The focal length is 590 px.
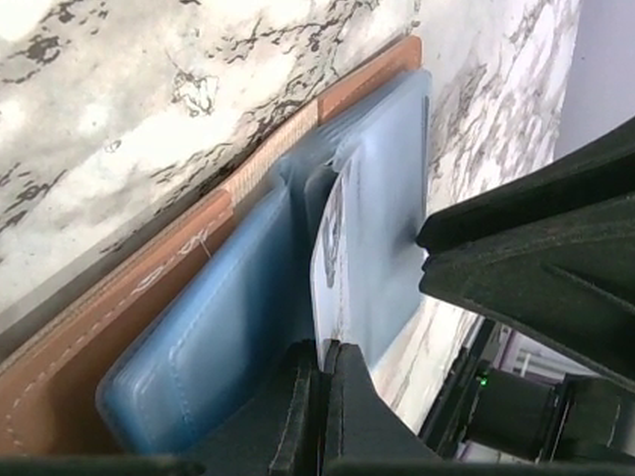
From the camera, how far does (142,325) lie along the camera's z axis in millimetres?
103

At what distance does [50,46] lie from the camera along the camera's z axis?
0.08 metres

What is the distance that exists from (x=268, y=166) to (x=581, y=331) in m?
0.11

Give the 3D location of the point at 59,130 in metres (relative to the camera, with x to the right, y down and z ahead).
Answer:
(-0.036, -0.015, 0.087)

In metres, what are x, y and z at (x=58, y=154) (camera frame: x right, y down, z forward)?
(-0.037, -0.012, 0.088)

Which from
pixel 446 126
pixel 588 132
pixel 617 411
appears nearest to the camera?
pixel 446 126

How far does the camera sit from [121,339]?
3.91 inches

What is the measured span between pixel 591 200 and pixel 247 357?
4.78 inches

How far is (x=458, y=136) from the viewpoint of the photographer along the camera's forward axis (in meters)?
0.27

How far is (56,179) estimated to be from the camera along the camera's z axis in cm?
8.9

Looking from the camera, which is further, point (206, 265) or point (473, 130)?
point (473, 130)

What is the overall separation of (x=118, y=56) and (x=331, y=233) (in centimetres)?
5.7

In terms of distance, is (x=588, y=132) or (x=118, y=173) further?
(x=588, y=132)

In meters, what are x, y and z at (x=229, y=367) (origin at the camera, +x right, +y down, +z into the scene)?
(-0.017, 0.025, 0.113)

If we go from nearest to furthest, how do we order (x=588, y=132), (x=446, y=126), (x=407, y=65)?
(x=407, y=65), (x=446, y=126), (x=588, y=132)

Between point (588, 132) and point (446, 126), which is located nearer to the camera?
point (446, 126)

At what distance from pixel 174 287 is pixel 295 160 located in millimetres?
43

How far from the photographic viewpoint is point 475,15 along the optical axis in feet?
0.81

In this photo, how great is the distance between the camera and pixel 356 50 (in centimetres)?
16.1

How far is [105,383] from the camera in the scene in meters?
0.09

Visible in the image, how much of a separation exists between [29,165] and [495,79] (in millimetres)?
265

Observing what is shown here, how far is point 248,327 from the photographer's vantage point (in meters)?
0.12

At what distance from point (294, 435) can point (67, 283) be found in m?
0.04
